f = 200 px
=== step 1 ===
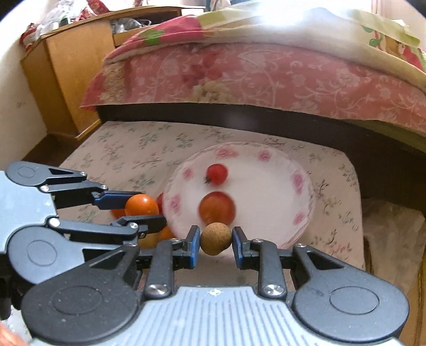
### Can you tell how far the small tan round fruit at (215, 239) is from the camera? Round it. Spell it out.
Fourteen centimetres.

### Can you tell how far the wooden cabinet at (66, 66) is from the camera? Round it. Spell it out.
Fifty-four centimetres.

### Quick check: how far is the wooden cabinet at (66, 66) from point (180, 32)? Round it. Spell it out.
Sixty-six centimetres.

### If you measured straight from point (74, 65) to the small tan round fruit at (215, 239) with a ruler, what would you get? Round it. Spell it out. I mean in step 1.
Ninety-three centimetres.

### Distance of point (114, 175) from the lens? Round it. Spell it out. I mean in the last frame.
Thirty-two centimetres.

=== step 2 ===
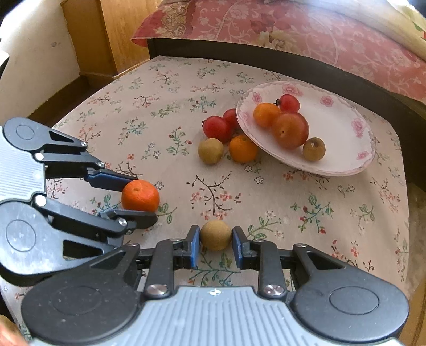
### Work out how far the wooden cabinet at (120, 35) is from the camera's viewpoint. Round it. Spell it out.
Sixty centimetres.

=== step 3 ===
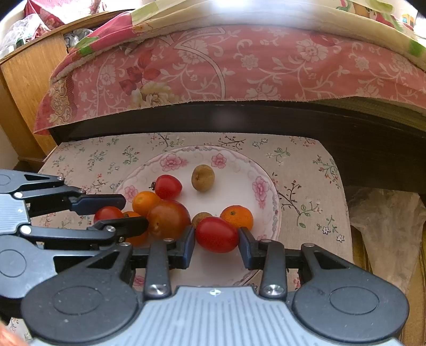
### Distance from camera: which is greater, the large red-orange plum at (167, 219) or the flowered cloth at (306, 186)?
The flowered cloth.

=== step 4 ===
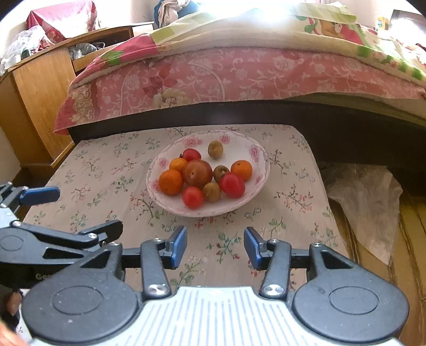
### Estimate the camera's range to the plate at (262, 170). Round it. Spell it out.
Twenty-seven centimetres.

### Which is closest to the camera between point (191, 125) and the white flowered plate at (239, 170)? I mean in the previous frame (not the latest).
The white flowered plate at (239, 170).

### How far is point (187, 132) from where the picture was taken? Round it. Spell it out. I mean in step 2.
Twenty-five centimetres.

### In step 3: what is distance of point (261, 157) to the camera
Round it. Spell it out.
Twenty-six centimetres.

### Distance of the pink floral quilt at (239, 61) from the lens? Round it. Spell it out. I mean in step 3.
Twenty-three centimetres.

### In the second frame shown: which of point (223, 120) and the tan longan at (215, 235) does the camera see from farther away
Point (223, 120).

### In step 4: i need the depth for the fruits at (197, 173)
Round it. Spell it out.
Twenty-seven centimetres.

